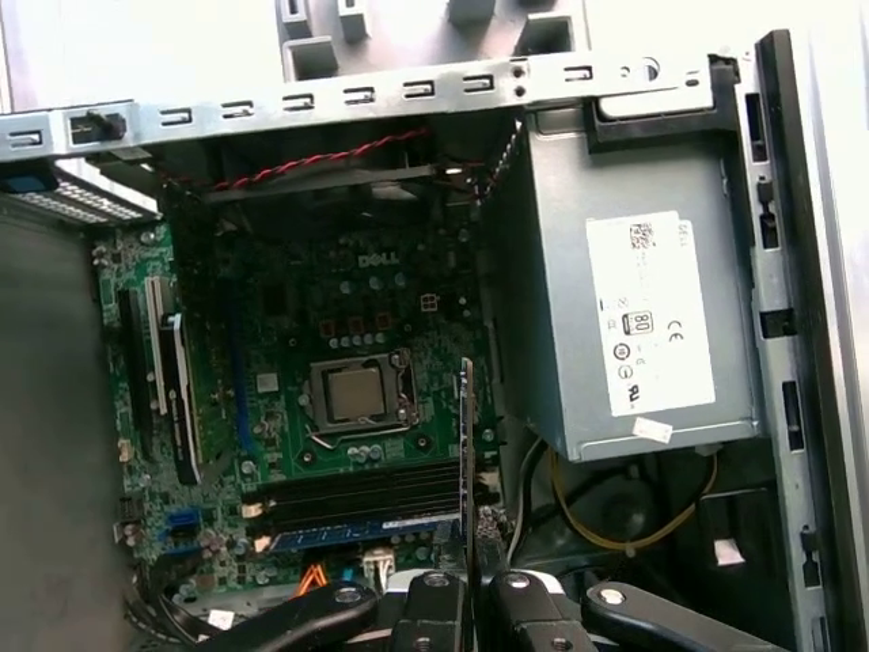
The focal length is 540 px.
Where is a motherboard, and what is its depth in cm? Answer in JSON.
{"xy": [285, 367], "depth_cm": 34.8}
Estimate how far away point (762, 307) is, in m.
0.206
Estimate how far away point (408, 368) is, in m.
0.348
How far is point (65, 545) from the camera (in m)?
0.290
